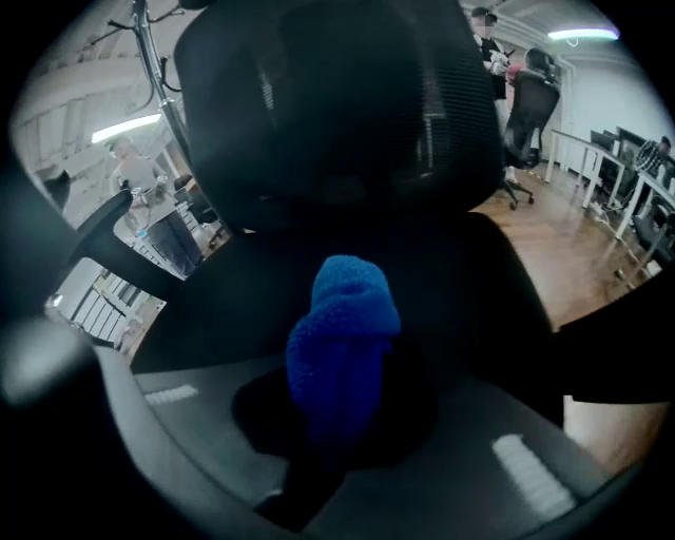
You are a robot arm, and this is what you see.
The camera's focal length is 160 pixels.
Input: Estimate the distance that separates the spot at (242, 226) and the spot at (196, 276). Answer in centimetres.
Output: 14.2 cm.
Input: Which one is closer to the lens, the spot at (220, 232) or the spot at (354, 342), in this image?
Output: The spot at (354, 342).
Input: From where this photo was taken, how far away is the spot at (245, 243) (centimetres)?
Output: 29.4 cm.
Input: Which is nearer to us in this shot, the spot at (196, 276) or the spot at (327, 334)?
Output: The spot at (327, 334).
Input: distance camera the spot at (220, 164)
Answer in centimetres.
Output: 19.5 cm.
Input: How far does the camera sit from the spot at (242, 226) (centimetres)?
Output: 31.3 cm.
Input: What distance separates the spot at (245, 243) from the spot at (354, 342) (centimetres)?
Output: 31.2 cm.
